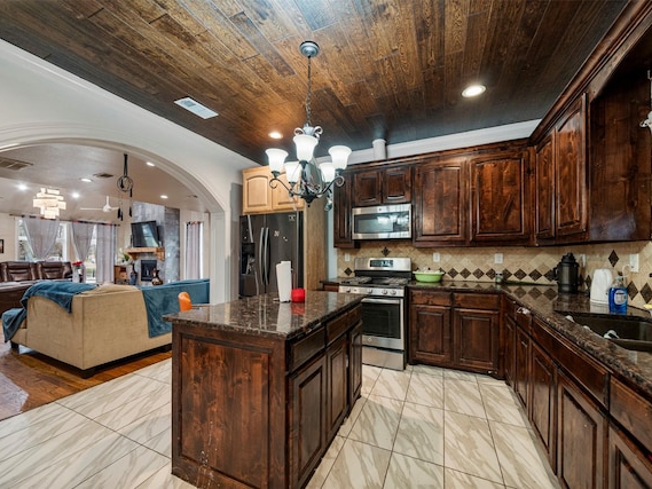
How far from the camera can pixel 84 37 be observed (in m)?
1.89

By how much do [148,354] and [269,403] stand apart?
3156mm

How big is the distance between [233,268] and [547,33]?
393 centimetres

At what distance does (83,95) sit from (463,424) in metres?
4.03

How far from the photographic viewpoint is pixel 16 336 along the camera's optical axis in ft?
12.2

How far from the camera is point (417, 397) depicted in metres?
2.52

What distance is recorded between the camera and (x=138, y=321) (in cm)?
346

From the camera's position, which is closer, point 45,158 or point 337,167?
point 337,167

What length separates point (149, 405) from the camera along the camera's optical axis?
2476mm

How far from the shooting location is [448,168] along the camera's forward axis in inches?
127

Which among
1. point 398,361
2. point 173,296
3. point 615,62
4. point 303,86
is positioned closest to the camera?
point 615,62

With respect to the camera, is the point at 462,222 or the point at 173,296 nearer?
the point at 462,222

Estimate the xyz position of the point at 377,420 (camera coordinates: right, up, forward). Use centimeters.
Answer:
(40, -137, 219)

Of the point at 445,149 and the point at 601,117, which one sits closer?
the point at 601,117

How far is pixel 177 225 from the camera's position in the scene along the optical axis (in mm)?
8435

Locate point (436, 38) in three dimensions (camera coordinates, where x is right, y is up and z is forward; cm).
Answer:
(72, 135, 185)

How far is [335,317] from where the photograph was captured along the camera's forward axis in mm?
1844

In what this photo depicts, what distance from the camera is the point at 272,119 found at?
3.01 meters

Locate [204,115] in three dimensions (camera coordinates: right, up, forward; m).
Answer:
(-1.24, 1.32, 2.94)

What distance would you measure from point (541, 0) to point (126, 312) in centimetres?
446

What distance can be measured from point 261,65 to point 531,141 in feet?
8.69

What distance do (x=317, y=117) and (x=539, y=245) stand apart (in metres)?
2.60

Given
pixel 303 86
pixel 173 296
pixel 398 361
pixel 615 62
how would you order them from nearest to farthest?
1. pixel 615 62
2. pixel 303 86
3. pixel 398 361
4. pixel 173 296
